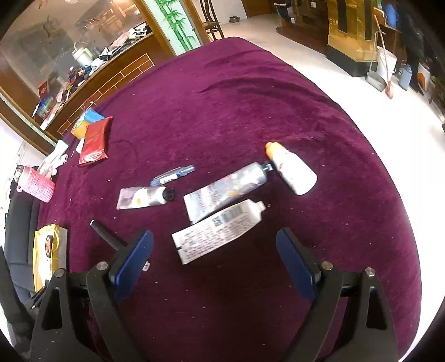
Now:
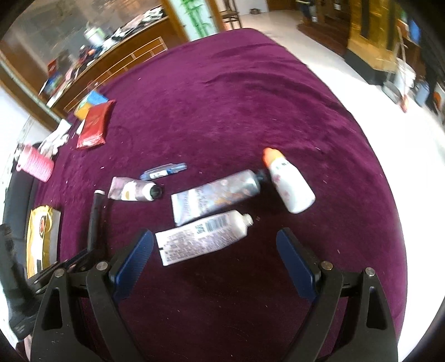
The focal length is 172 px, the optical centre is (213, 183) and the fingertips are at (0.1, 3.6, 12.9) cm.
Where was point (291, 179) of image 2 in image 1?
[294, 165]
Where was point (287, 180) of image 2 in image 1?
[290, 166]
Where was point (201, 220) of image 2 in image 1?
[217, 213]
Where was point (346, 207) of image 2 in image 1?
[346, 183]
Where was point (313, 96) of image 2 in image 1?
[302, 93]
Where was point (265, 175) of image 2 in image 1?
[270, 165]
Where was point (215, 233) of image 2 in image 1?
[233, 222]
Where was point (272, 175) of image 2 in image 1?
[276, 164]
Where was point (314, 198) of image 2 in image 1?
[316, 180]
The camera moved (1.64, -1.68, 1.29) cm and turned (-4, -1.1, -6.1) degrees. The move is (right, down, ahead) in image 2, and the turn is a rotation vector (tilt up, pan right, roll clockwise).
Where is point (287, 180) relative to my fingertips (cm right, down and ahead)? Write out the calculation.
Same point in image 1: (290, 166)
Lens distortion: small
Without the rotation = (290, 166) rotated by (4, 1.1, 6.1) degrees = (297, 162)
Parallax in y = 162 - 180 = -18 px
Pixels from centre = 162 - 183 = -21 px
Depth = (focal length * move down - pixels from centre * move ahead) / parallax = (172 * (-1.68) - (-21) * 1.29) / (-18) = (-288.96 - (-27.09)) / (-18) = -261.87 / (-18) = 14.5 cm
Right of the camera ~ 6.7 cm
Down from the camera ~ -0.3 cm
Offset = (right, down, depth) - fingertips = (6.7, -0.3, 14.5) - (0.1, 3.6, 12.9) = (6.6, -3.9, 1.6) cm
Between the fingers? no
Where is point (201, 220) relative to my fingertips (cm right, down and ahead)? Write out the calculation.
Same point in image 1: (217, 213)
Lens distortion: small
Without the rotation = (217, 213) rotated by (4, 1.1, 6.1) degrees = (218, 201)
Parallax in y = 201 - 220 = -19 px
Pixels from centre = 201 - 183 = 18 px
Depth = (focal length * move down - pixels from centre * move ahead) / parallax = (172 * (-1.68) - 18 * 1.29) / (-19) = (-288.96 - 23.22) / (-19) = -312.18 / (-19) = 16.4 cm
Right of the camera = (x - centre x) * depth / focal length = (201 - 213) * 16.4 / 172 = -1.1 cm
Down from the camera = (y - centre y) * depth / focal length = (220 - 183) * 16.4 / 172 = 3.5 cm
Offset = (right, down, depth) - fingertips = (-1.1, 3.5, 16.4) - (0.1, 3.6, 12.9) = (-1.2, -0.1, 3.5) cm
Between the fingers? no
